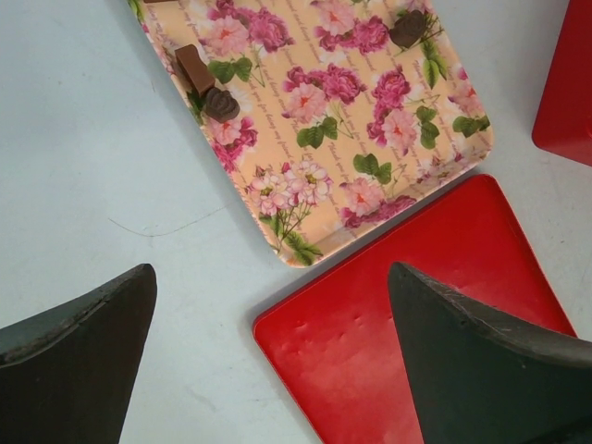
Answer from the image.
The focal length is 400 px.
Looking through the camera, the spot at pixel (x=322, y=59) is about 33cm away.
Out of the spot at pixel (x=307, y=67) and the spot at pixel (x=38, y=339), closest to the camera is the spot at pixel (x=38, y=339).
The spot at pixel (x=254, y=289) has a depth from the camera of 33cm.
In this image, the depth of the spot at pixel (x=474, y=112) is roughly 35cm.
The spot at pixel (x=474, y=112) and the spot at pixel (x=90, y=245) are 33cm apart.
The z-distance from the camera to the spot at pixel (x=274, y=73) is 32cm.
The z-distance from the camera to the spot at pixel (x=90, y=245) is 30cm.
